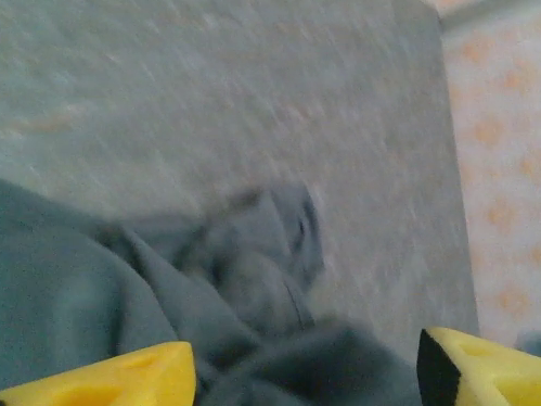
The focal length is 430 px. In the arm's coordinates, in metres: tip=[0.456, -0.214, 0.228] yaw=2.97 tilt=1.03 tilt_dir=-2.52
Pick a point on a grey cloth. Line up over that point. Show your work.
Grey cloth: pixel (64, 289)
Where the gripper would land: (65, 317)
Offset right in the image ≈ -0.002 m
Offset up in the image ≈ 0.013 m
Image right, in the arm's axes = (cos(yaw), sin(yaw)) = (cos(2.97), sin(2.97)) = (-0.985, 0.171)
Image up, in the arm's axes = (-sin(yaw), cos(yaw)) = (-0.171, -0.985)
Move = offset right * image right + offset up * image up = -0.002 * (-0.985, 0.171) + 0.013 * (-0.171, -0.985) = (0.000, -0.013) m
New position = tip + move = (0.456, -0.214) + (0.000, -0.013) = (0.456, -0.227) m
Distance to move = sqrt(0.000^2 + (-0.013)^2) = 0.013 m
Lined up already (within 0.02 m)? 0.013 < 0.02, so yes
